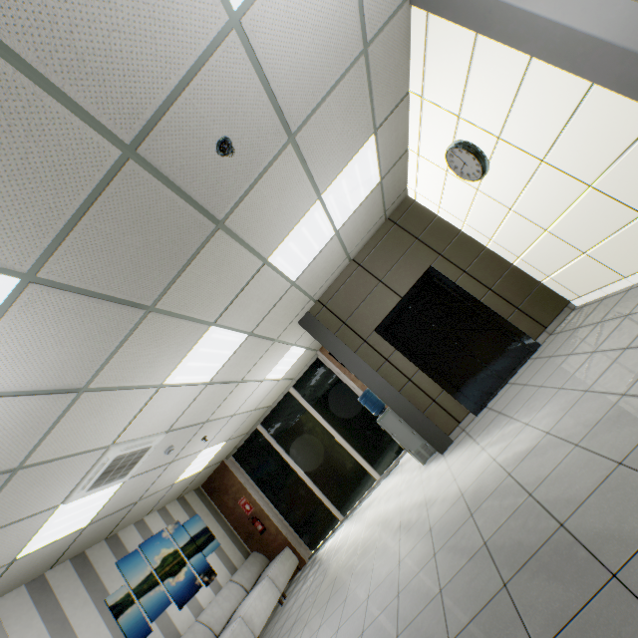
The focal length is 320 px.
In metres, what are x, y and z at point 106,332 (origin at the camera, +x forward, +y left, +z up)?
(2.73, 1.82, -0.12)

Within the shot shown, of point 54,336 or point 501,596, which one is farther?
point 54,336

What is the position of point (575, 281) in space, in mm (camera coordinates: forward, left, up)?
(4461, -3590, 523)

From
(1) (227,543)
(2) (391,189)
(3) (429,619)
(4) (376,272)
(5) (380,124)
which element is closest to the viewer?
(3) (429,619)

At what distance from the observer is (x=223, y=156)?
243 centimetres

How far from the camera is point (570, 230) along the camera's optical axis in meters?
3.73

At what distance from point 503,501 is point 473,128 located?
3.71 metres

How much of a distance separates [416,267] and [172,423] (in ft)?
15.6

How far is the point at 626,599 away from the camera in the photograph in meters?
1.32

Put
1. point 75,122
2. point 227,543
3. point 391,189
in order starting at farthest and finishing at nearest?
1. point 227,543
2. point 391,189
3. point 75,122

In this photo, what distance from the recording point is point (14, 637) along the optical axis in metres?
4.27

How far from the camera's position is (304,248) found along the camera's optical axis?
434 cm

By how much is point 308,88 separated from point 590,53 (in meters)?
2.00

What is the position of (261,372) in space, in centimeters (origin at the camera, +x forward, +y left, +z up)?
(638, 115, -107)

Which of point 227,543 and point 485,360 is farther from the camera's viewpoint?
point 227,543

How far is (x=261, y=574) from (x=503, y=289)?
26.1 ft

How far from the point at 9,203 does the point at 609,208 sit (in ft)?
15.5

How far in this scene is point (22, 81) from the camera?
1421mm

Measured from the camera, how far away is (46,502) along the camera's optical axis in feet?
12.3

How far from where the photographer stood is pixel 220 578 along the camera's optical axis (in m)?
7.05

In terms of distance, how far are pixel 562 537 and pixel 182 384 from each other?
413 centimetres

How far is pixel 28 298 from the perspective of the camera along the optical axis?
206 cm

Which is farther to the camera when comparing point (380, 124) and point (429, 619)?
point (380, 124)
